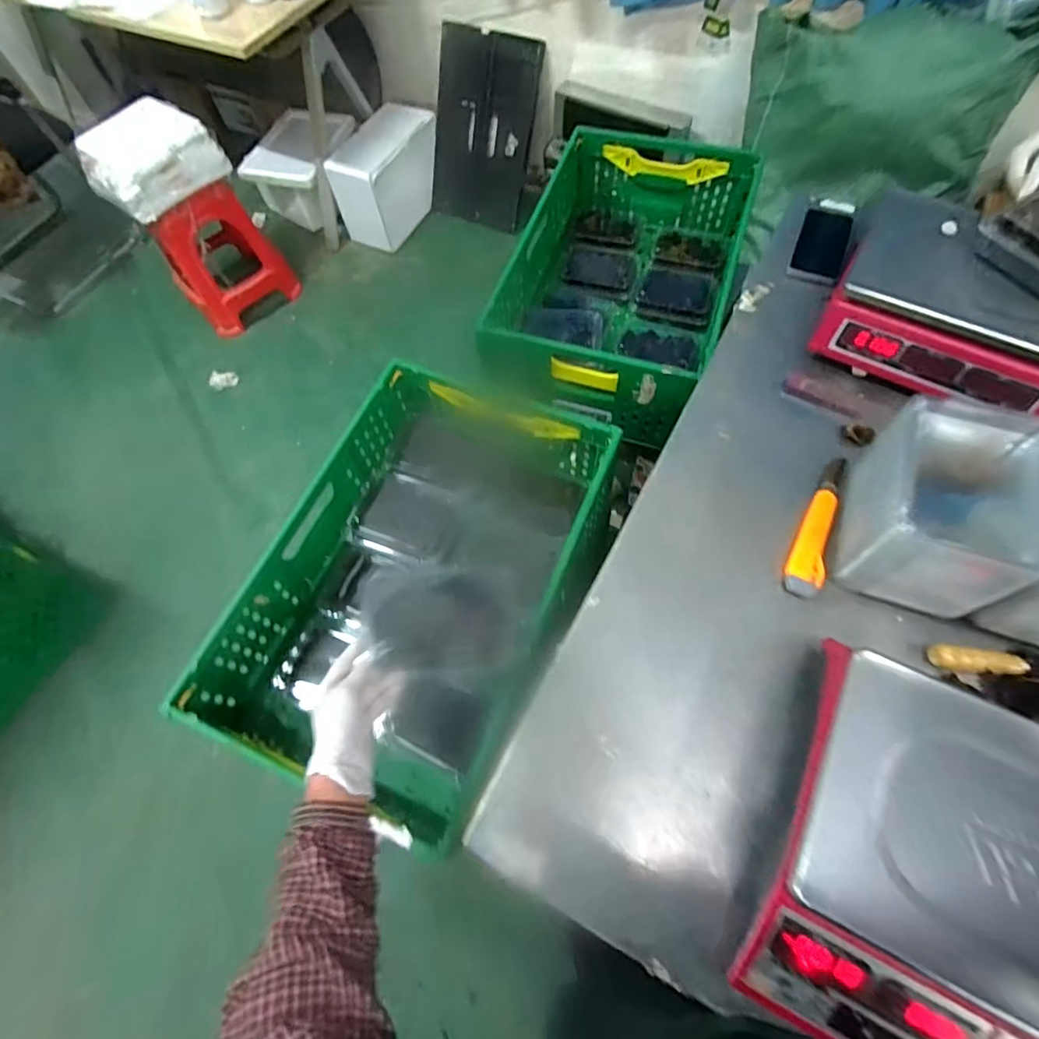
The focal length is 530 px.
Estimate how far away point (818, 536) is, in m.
0.644
